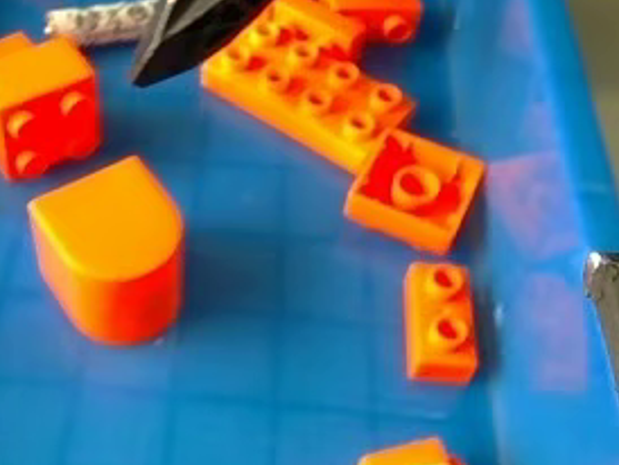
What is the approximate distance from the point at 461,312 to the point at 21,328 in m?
0.110

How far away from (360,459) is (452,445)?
2.3cm

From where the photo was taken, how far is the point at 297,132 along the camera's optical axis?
0.868 ft

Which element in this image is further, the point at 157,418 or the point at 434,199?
the point at 434,199

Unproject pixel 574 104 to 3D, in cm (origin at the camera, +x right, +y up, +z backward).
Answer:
(6.0, 3.0, -21.3)

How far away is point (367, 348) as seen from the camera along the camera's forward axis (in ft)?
0.750

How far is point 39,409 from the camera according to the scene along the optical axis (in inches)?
8.12

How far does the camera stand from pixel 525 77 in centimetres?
23.3

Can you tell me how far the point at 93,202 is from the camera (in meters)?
0.208

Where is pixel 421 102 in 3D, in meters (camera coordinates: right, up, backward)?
(0.034, 0.041, -0.287)

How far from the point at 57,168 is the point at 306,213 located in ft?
0.236

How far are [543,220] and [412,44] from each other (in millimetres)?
111

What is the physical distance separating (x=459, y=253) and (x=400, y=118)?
45 mm

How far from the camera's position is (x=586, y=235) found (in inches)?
7.42

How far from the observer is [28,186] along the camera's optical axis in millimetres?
245

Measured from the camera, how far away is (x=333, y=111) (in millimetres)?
265

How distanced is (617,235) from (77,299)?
120mm

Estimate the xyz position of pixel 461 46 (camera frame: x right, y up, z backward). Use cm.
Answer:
(4.9, 6.0, -29.5)

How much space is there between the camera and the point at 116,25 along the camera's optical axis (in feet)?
0.916
